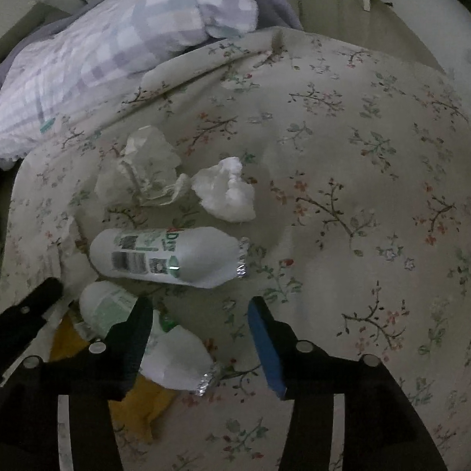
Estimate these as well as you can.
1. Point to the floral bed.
<372, 164>
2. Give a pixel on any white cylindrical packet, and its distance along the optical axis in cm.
<161, 256>, 13.6 cm
